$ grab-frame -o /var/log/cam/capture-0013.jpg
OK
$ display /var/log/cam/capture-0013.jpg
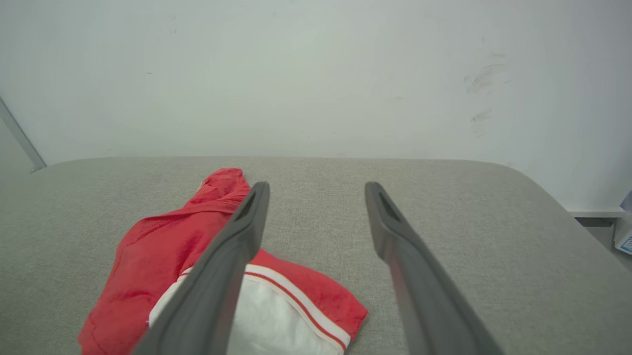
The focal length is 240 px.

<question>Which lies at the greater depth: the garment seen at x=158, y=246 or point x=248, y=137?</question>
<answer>Point x=248, y=137</answer>
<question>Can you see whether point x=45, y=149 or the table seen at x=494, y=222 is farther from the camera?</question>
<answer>Point x=45, y=149</answer>
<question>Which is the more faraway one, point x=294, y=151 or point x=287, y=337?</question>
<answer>Point x=294, y=151</answer>
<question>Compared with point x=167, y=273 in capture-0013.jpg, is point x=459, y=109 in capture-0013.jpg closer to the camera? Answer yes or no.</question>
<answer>No</answer>
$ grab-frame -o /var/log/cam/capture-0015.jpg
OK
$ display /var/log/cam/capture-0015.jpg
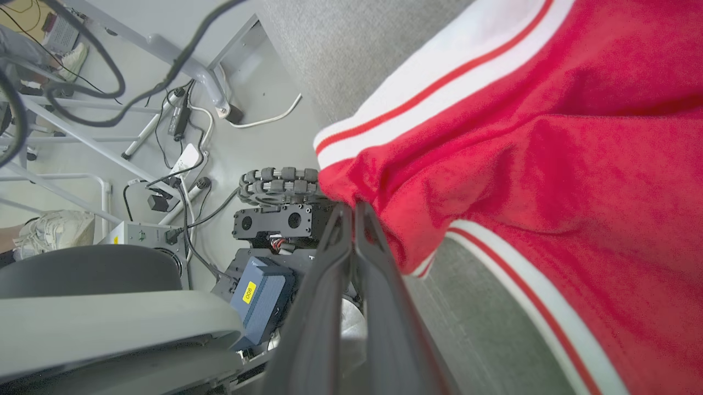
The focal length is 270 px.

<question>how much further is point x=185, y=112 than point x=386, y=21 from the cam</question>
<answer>795 millimeters</answer>
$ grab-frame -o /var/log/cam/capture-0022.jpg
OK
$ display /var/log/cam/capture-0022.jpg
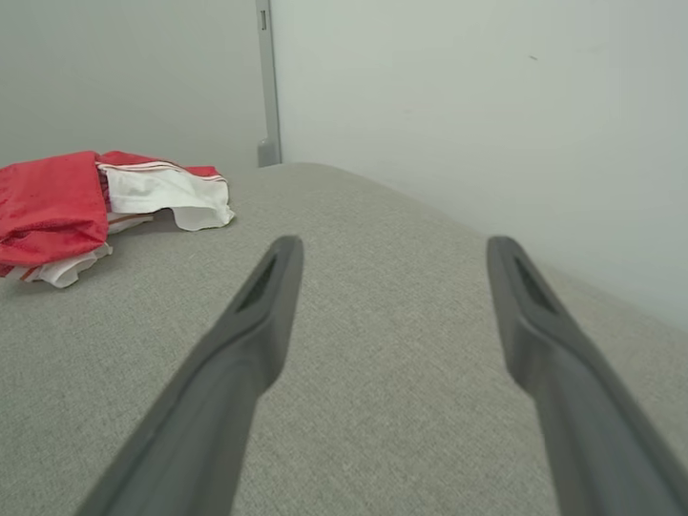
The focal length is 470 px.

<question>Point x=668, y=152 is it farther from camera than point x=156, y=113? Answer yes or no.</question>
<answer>No</answer>
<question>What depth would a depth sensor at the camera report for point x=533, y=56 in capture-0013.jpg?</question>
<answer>509 millimeters</answer>
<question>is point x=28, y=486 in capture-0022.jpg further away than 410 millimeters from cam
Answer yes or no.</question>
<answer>No</answer>
